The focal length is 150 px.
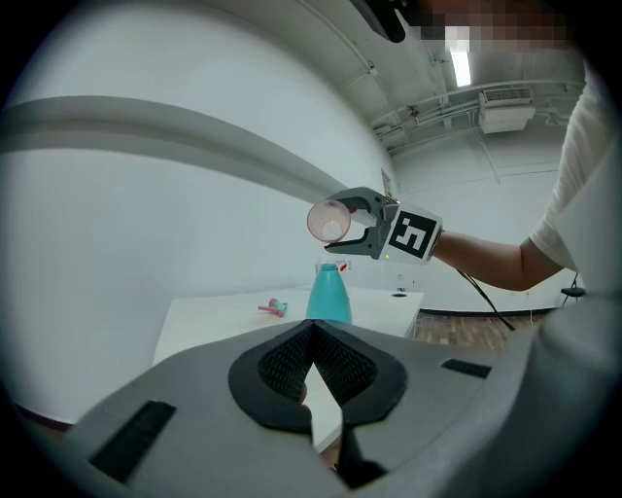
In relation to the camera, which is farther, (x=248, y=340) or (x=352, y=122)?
(x=352, y=122)

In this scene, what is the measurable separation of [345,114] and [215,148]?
146.9 cm

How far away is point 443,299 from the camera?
1.78m

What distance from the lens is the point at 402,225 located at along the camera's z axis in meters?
0.18

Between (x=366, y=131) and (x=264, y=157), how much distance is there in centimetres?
176.1

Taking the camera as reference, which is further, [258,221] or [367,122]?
[367,122]

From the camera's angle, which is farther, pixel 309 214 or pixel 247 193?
pixel 247 193

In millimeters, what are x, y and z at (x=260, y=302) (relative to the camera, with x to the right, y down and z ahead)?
(-185, 189, 496)

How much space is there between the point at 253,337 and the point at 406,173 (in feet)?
10.42

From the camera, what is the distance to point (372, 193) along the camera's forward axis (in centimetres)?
22.9

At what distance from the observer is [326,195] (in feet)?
3.67

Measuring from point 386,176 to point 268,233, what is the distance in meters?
2.08

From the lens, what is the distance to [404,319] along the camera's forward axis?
0.995 ft

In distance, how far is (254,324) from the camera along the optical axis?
0.30m

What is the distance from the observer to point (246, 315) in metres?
0.35

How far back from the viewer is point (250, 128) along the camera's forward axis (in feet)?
1.76

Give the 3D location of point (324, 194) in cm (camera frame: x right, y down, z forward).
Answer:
(9.1, -43.6, 110.4)

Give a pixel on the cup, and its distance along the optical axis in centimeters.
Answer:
(328,221), 26.8 centimeters

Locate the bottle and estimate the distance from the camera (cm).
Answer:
(329, 292), 21.4 cm
